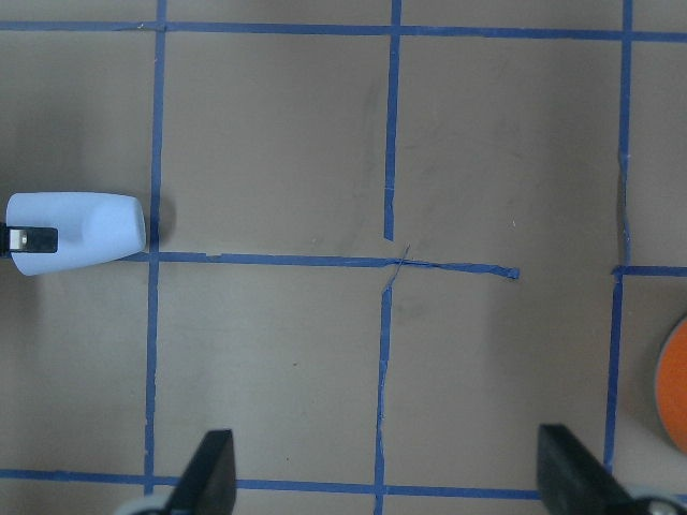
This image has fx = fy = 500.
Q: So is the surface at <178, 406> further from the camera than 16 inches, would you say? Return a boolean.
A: true
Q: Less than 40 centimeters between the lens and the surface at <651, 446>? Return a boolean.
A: false
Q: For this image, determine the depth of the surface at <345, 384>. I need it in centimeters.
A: 52.2 centimeters
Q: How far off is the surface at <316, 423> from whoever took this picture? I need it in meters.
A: 0.524 meters
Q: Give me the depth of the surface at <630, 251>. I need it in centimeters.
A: 51.0 centimeters
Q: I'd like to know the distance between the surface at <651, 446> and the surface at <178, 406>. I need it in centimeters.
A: 49.7 centimeters
